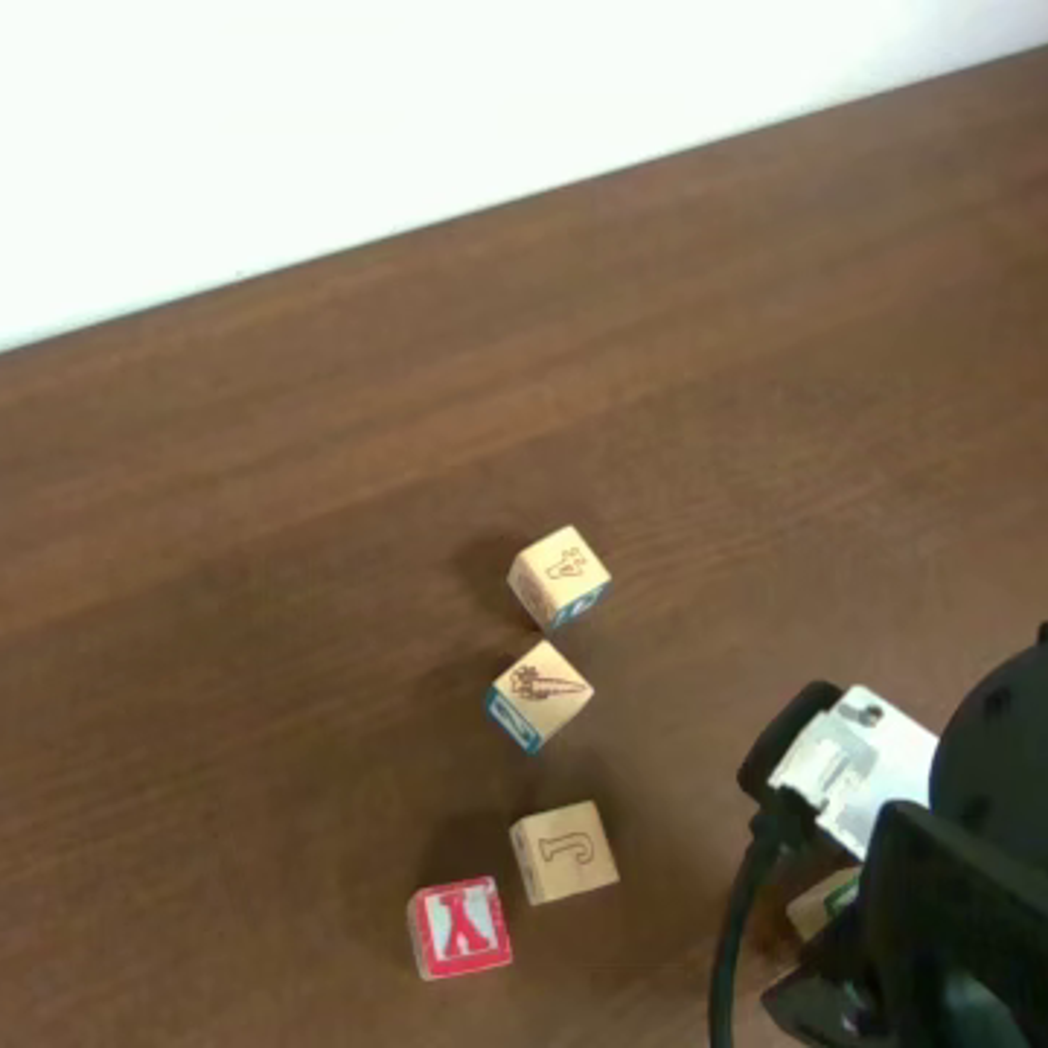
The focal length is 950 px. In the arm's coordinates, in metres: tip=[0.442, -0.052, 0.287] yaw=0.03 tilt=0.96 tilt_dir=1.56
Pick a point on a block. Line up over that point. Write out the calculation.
Block: pixel (563, 848)
Spot straight below the gripper: (357, 995)
Offset right in the picture ~ 0.076 m
Offset up in the picture ~ 0.050 m
Picture right, in the arm's axes = (cos(yaw), sin(yaw)) = (cos(0.03), sin(0.03)) = (1.000, 0.030)
Picture up, in the arm's axes = (-sin(yaw), cos(yaw)) = (-0.030, 1.000)
Move = offset right * picture right + offset up * picture up = 0.076 * (1.000, 0.030) + 0.050 * (-0.030, 1.000) = (0.074, 0.052) m
Goal = tip + move = (0.442, -0.052) + (0.074, 0.052) = (0.516, 0.000) m
Length of the move = sqrt(0.074**2 + 0.052**2) = 0.090 m
Lined up before the move (within 0.02 m)? 0.090 >= 0.02, so no
